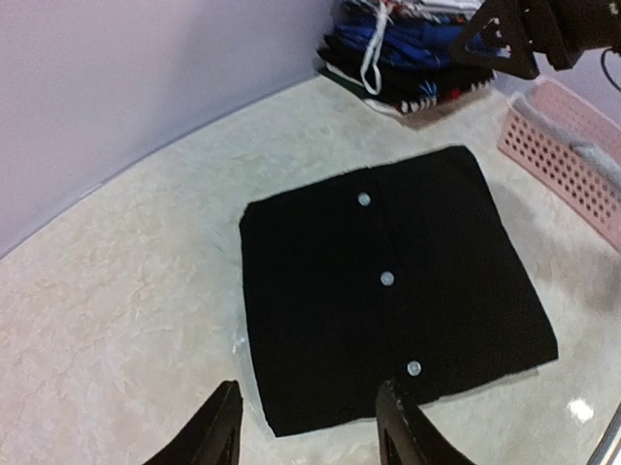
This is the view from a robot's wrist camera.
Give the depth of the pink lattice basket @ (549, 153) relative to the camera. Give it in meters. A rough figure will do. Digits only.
0.38
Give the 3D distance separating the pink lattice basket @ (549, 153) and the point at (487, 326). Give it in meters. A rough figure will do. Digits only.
0.30
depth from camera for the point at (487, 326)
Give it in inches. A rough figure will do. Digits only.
10
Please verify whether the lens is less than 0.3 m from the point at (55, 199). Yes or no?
No
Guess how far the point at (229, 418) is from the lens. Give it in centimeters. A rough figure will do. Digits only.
8
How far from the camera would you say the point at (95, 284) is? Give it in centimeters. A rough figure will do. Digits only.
35
